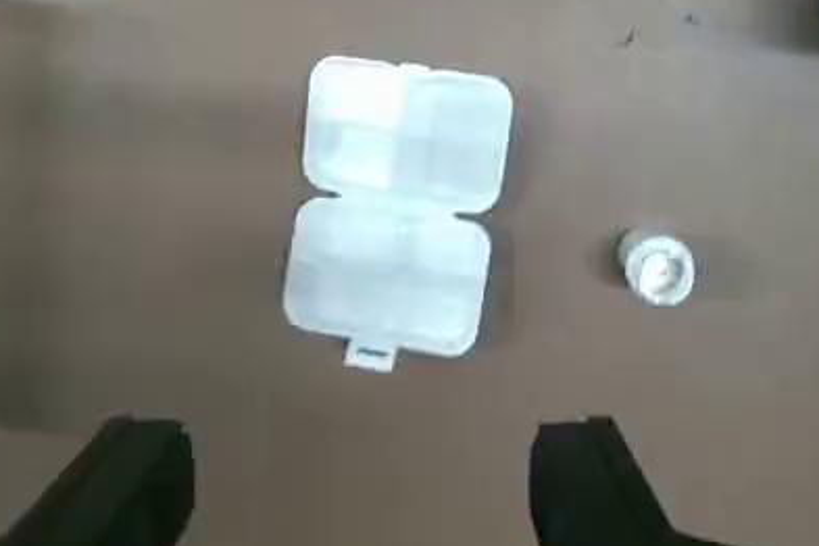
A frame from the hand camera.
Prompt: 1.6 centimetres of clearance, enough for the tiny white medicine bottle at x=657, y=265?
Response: no

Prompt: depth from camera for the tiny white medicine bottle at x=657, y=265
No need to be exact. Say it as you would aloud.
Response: forty centimetres

